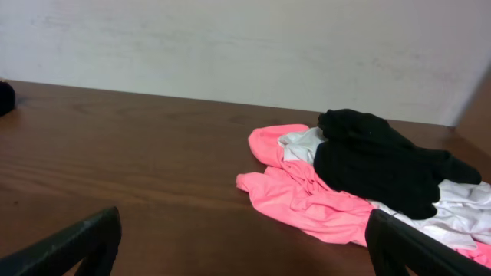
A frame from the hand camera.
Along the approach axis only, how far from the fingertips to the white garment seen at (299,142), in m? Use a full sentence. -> The remaining forward travel before the fingers are even with the white garment seen at (299,142) is 0.303 meters.
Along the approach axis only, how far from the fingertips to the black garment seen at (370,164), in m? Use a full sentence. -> The remaining forward travel before the fingers are even with the black garment seen at (370,164) is 0.205 meters.
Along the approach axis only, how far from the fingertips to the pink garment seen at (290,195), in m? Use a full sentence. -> The remaining forward travel before the fingers are even with the pink garment seen at (290,195) is 0.194 meters.
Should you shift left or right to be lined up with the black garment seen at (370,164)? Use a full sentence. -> Measured against the claw, the black garment seen at (370,164) lies right.
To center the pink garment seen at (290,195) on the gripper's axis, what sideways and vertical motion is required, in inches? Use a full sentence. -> To center the pink garment seen at (290,195) on the tool axis, the gripper moves 2.4 inches right and 5.3 inches down.
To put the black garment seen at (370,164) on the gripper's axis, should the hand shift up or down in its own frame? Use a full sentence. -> In the gripper's frame, the vertical direction toward the black garment seen at (370,164) is down.
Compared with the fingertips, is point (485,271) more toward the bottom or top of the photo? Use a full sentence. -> Point (485,271) is closer to the bottom edge than the fingertips.
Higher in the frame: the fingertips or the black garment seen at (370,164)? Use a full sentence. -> The black garment seen at (370,164) is higher in the frame.
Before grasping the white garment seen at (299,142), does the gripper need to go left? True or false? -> False
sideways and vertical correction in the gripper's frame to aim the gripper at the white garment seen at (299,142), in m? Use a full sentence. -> The in-plane displacement from the gripper axis to the white garment seen at (299,142) amounts to 0.092 meters right and 0.111 meters down.
